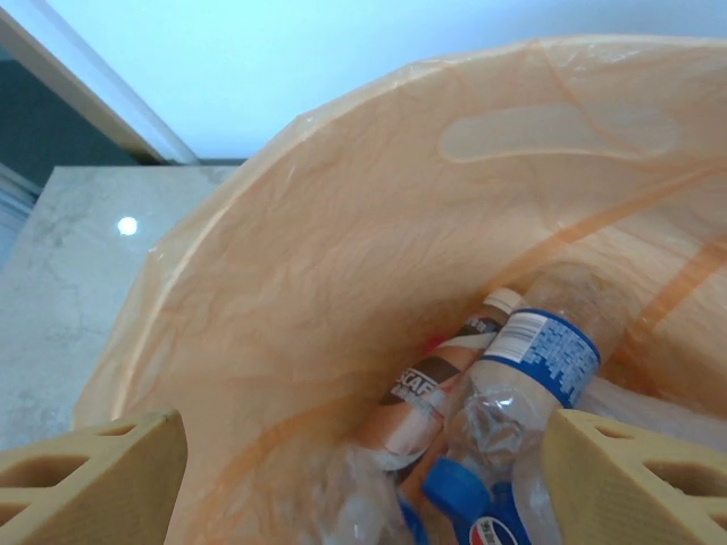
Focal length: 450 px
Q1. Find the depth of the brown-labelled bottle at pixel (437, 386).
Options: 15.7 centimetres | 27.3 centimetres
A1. 27.3 centimetres

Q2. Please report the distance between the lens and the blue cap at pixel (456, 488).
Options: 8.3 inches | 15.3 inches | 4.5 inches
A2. 8.3 inches

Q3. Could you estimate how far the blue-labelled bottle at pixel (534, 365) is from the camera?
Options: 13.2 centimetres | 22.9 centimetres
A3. 22.9 centimetres

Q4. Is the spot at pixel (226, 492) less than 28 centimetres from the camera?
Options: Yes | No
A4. Yes

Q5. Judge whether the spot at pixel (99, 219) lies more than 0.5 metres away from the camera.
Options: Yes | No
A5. Yes

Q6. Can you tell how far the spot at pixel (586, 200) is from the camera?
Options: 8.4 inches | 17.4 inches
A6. 8.4 inches

